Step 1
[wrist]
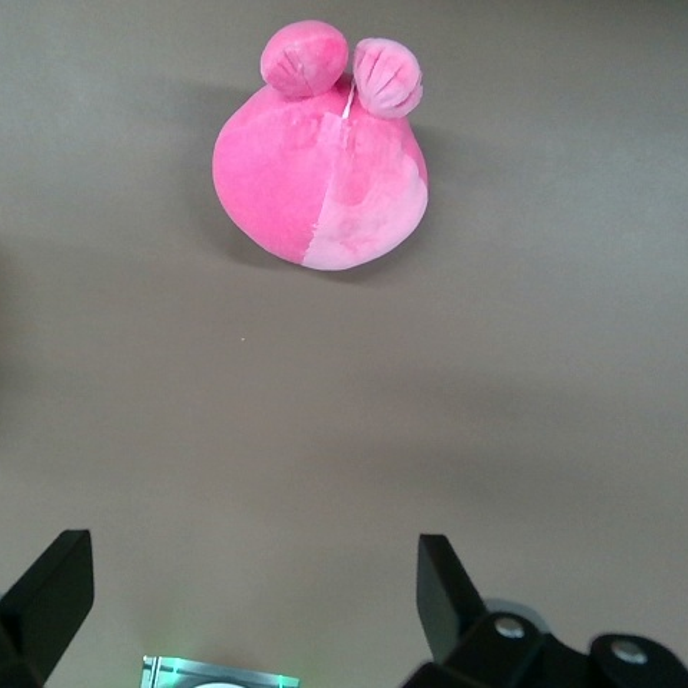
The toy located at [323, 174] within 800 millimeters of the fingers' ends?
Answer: Yes.
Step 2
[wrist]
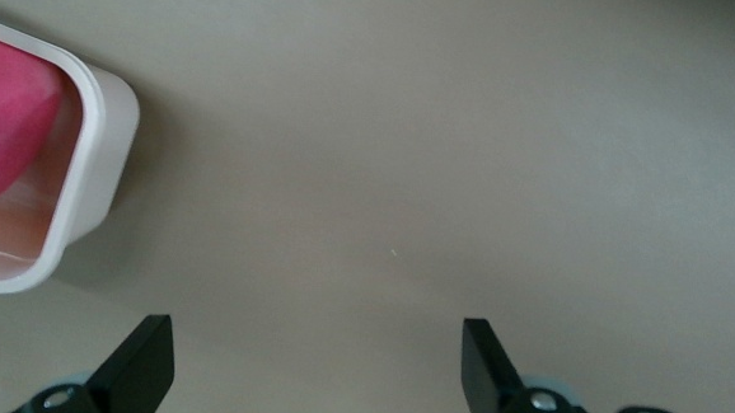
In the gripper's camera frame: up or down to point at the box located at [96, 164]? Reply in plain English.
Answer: It's up.
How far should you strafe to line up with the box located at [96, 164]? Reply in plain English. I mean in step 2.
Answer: Close to 232 millimeters to the left.
